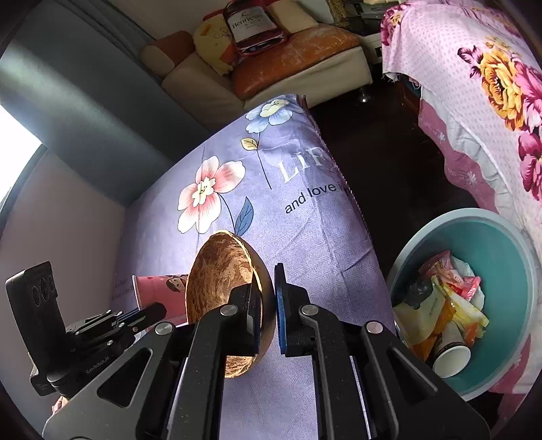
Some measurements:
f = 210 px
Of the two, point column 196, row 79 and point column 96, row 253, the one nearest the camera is point column 96, row 253.
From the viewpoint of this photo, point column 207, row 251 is 156 millimetres away.
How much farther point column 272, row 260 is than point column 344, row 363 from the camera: 175 millimetres.
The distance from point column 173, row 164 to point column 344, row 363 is 704 millimetres.
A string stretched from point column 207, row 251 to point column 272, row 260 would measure 88 millimetres.
